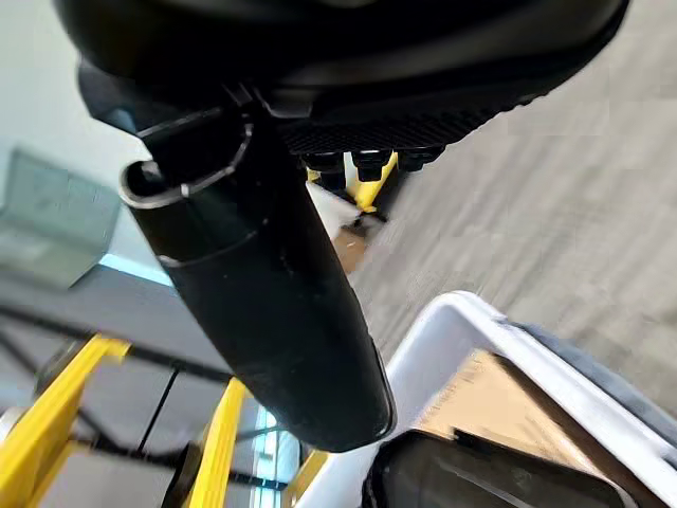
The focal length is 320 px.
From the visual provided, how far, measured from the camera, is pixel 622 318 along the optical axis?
69.5 centimetres

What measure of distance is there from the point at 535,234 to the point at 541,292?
191 millimetres

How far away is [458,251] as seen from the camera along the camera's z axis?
4.271 ft

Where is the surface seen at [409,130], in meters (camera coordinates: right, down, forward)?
(0.015, -0.027, 0.066)

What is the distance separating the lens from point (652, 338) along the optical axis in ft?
2.074

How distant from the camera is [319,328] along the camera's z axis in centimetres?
7.5

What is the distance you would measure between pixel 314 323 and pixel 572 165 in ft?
3.738

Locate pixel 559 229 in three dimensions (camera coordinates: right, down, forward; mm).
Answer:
(628, -99, 908)

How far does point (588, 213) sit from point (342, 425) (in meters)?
1.017

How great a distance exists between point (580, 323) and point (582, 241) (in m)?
0.216

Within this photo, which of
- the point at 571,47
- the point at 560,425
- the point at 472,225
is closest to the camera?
the point at 571,47

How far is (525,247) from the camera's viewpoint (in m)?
0.999

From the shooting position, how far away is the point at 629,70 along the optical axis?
0.851 metres

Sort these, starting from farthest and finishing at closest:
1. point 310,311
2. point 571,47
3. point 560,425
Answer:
point 560,425 → point 310,311 → point 571,47

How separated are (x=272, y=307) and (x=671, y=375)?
0.839 meters

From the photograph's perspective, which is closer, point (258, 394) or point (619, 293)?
point (258, 394)

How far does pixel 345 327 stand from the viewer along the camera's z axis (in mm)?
80

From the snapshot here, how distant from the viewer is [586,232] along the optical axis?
32.78 inches

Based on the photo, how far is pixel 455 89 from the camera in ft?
0.171

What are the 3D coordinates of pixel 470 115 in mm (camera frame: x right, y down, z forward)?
(25, -28, 60)

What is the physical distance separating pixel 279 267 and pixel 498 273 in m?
1.140

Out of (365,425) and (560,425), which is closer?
(365,425)

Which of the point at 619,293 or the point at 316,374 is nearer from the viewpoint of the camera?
the point at 316,374
